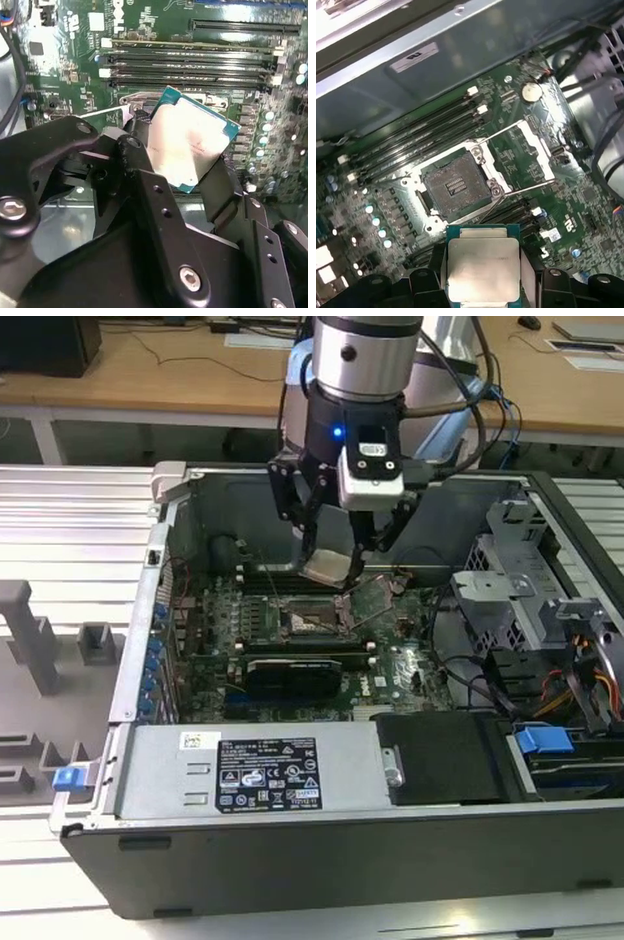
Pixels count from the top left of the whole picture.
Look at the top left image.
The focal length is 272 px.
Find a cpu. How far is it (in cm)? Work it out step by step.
Position in the image: (186, 144)
Edges: (149, 123), (215, 161)
Size in the image = √((215 - 149)² + (161 - 123)²) = 76 px
Real size ≈ 4.2 cm
Distance = focal length × real size / size in the image = 272 × 4.2 / 76 = 15.0 cm
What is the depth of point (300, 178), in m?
0.30
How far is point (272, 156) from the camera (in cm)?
29.0
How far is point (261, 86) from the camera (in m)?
0.25
